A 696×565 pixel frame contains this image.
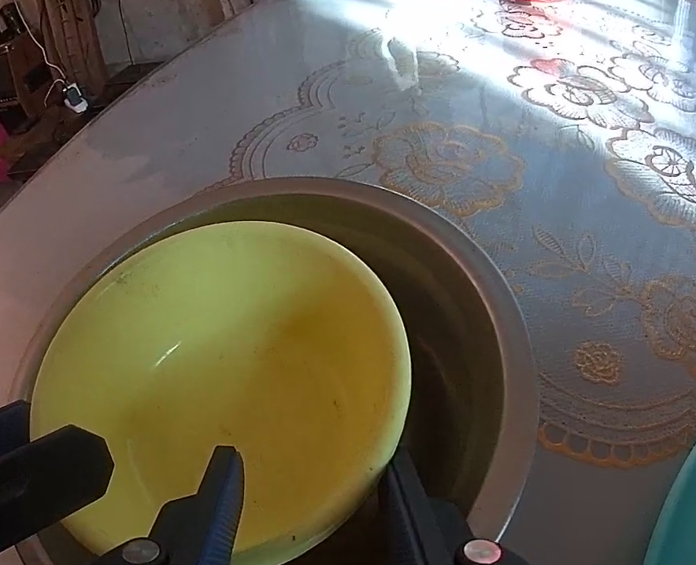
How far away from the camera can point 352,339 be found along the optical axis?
14.8cm

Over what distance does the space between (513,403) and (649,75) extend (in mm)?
380

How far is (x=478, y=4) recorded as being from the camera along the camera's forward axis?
1.527 ft

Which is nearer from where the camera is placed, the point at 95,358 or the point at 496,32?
the point at 95,358

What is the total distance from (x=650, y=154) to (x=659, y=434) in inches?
7.66

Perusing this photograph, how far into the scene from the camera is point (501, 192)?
0.252 meters

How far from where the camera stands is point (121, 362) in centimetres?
15.6

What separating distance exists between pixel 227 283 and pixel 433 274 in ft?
0.232

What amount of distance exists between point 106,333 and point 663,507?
203 mm

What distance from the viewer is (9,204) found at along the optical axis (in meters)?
0.340

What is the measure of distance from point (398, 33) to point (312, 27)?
10.0 cm

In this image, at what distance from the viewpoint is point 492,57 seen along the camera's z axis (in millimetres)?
367

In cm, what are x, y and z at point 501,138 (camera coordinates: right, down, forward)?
(9.7, -9.1, 28.5)

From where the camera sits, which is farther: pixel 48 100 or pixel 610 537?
pixel 48 100

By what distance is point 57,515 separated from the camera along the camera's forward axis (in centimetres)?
8.4

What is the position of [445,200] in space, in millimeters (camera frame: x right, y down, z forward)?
(52, -44, 252)

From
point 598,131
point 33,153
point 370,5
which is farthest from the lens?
point 33,153

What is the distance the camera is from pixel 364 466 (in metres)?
0.106

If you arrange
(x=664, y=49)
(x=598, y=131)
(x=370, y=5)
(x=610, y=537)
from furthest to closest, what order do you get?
(x=370, y=5) > (x=664, y=49) > (x=598, y=131) > (x=610, y=537)

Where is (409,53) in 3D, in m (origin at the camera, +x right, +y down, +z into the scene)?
(0.055, -0.200, 0.386)

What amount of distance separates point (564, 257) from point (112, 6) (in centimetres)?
176.8

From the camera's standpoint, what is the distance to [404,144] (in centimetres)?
29.1

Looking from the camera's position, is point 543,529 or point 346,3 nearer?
point 543,529
